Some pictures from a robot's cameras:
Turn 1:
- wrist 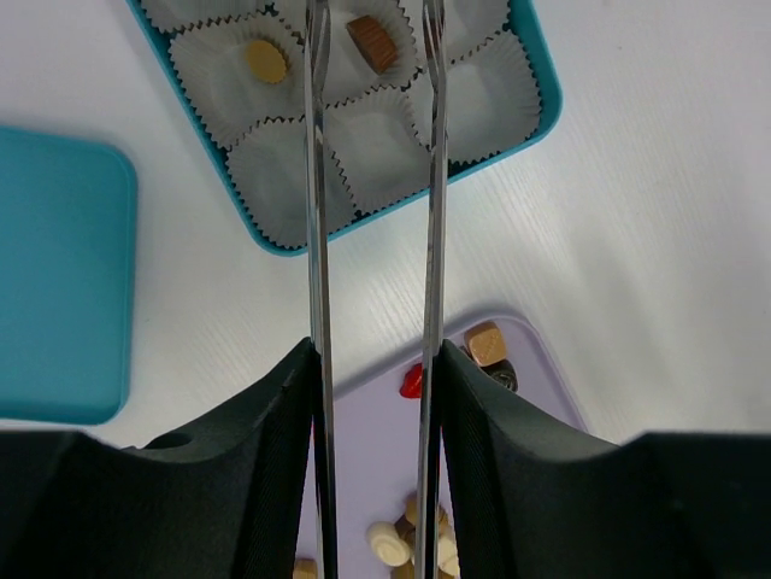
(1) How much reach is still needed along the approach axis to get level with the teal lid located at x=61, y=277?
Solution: about 12.0 cm
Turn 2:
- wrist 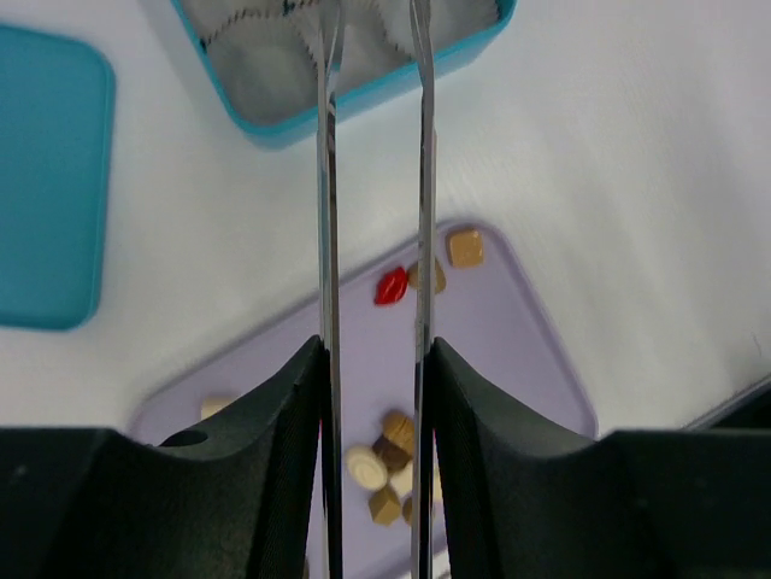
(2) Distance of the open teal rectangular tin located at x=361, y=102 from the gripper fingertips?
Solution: about 20.0 cm
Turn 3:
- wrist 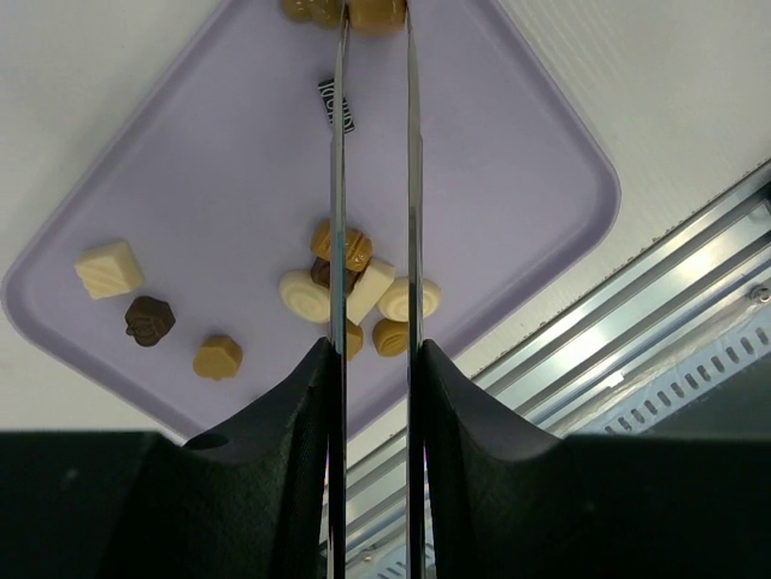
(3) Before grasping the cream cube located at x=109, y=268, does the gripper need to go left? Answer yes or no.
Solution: yes
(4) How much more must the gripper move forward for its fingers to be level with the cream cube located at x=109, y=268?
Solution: about 9.1 cm
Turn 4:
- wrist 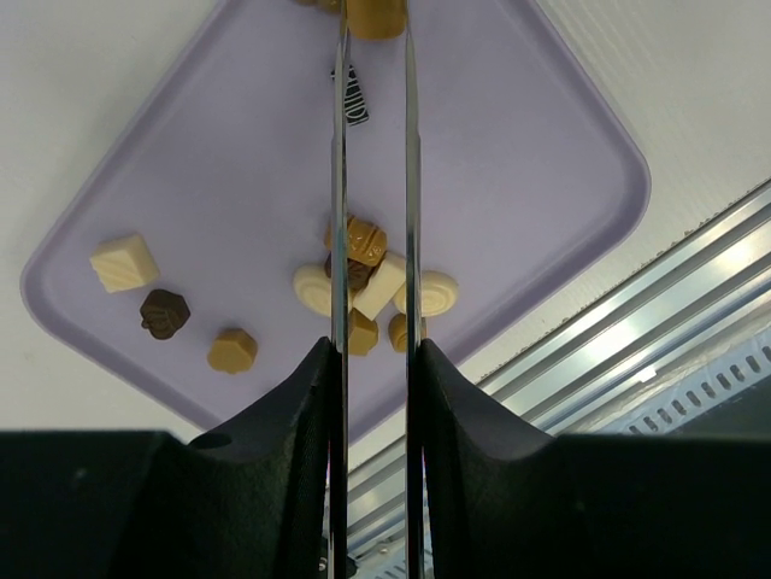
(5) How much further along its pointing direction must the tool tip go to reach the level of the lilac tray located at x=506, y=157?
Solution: about 12.8 cm
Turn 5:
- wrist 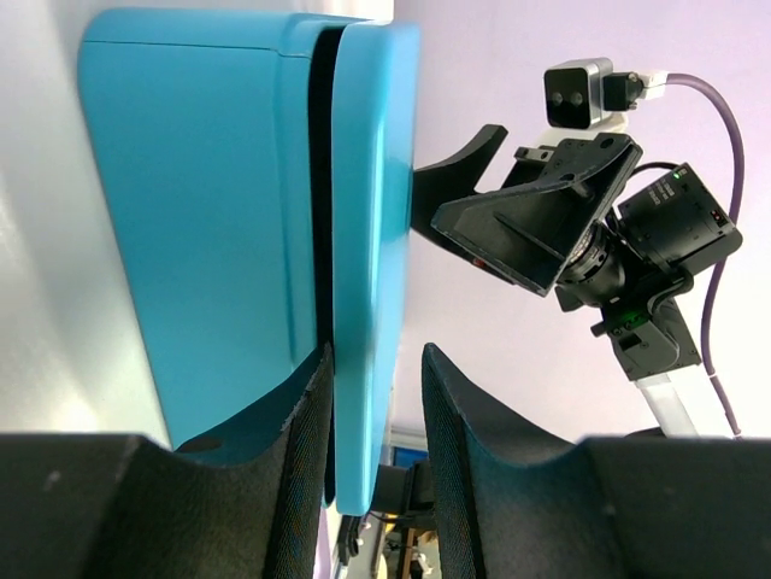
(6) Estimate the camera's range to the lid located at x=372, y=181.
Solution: about 11.7 cm
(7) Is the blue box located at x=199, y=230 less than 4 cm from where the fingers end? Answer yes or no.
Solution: no
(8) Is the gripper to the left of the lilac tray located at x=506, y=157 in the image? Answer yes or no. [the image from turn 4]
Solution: yes
